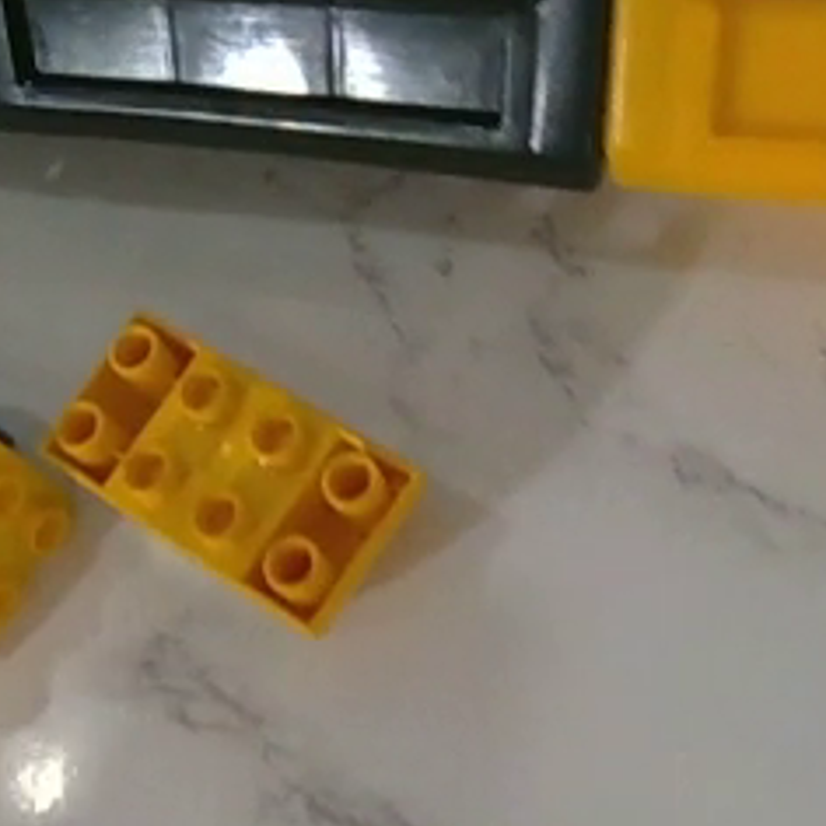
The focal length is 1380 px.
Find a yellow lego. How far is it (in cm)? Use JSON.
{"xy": [180, 435], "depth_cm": 23.3}
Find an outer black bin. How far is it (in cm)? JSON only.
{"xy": [29, 5], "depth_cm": 24.0}
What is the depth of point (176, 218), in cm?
27.0
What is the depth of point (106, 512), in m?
0.256
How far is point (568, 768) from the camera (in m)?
0.217
